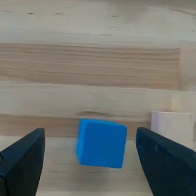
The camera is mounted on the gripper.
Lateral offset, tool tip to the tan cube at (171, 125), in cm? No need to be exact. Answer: Approximately 7 centimetres right.
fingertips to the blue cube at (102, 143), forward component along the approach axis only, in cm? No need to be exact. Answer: 2 centimetres ahead.
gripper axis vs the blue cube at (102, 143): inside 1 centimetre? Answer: no
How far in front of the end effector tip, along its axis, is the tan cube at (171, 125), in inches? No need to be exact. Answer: 2 inches ahead.
